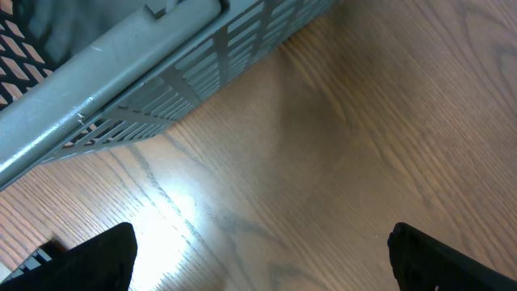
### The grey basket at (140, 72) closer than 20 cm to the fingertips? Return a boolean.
true

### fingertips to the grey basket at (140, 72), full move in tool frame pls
left by 5.0 cm, then up by 5.1 cm, then forward by 4.3 cm

